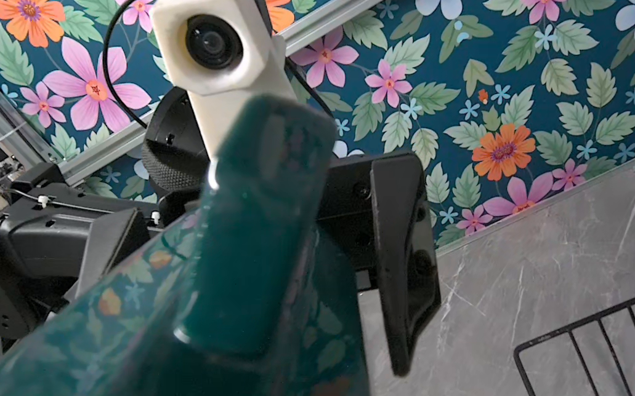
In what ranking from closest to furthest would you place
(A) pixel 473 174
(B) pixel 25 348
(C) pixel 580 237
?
1. (B) pixel 25 348
2. (C) pixel 580 237
3. (A) pixel 473 174

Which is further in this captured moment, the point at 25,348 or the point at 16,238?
the point at 16,238

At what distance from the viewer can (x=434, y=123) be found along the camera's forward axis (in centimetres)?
64.9

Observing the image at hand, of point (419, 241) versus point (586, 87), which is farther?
point (586, 87)

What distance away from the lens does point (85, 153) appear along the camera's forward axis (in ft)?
2.23

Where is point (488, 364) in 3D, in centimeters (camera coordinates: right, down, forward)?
(20.9, 18.8, 47.9)

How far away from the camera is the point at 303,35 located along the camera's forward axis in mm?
576

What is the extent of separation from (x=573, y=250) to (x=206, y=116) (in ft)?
1.75

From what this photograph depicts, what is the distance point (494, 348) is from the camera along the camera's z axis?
0.49 m

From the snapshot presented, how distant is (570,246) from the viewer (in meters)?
0.53

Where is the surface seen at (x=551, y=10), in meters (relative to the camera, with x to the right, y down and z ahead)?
(0.338, -0.253, 0.558)

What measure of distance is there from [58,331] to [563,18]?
68.4cm

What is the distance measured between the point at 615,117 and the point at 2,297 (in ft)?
2.63

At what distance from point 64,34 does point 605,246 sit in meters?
0.79

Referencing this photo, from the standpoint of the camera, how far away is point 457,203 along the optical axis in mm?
711

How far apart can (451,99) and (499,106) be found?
0.08m

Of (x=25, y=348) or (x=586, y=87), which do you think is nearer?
(x=25, y=348)

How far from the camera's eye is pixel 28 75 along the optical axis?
0.66 m

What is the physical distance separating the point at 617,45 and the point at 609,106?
91mm

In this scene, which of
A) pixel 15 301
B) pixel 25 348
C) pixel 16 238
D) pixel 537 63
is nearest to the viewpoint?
pixel 25 348

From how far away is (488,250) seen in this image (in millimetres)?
613

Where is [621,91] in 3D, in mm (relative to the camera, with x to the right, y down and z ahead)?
(480, -158, 600)

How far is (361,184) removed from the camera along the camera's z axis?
0.18 metres
